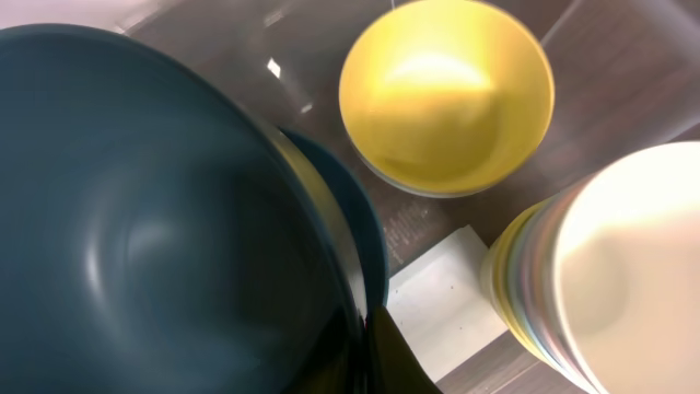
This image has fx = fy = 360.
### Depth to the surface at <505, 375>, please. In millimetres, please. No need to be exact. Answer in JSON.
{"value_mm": 228}

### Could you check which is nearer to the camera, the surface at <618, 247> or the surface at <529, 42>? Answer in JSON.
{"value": "surface at <618, 247>"}

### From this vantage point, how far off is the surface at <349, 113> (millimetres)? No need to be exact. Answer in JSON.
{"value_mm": 211}

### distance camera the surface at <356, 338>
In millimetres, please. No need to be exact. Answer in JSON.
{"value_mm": 74}

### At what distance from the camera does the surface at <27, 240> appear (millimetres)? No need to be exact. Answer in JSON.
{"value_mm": 130}

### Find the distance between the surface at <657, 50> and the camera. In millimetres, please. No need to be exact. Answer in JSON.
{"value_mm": 263}

